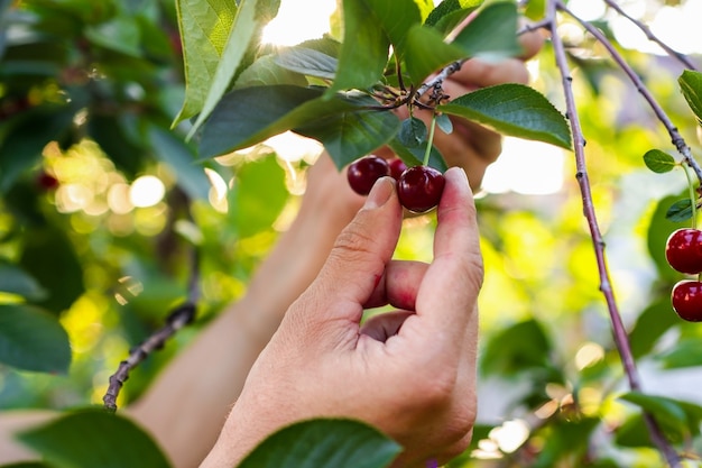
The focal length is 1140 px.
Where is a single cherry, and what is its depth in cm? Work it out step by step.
Location: (421, 189)
Endpoints: (402, 203), (441, 173)
Span in the image = sqrt((441 - 402)**2 + (203 - 173)**2) = 49 px
True span ~ 2.2 cm
Distance = focal length * true span / span in the image = 1140 * 2.2 / 49 = 51.2 cm
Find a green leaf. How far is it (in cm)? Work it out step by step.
Location: (514, 112)
Endpoints: (439, 106), (569, 127)
Span in the image = sqrt((569 - 439)**2 + (127 - 106)**2) = 132 px
True span ~ 5.4 cm
Distance = focal length * true span / span in the image = 1140 * 5.4 / 132 = 46.6 cm
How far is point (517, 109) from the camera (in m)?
0.471
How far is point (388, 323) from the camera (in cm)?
56.4
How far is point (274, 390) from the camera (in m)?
0.502
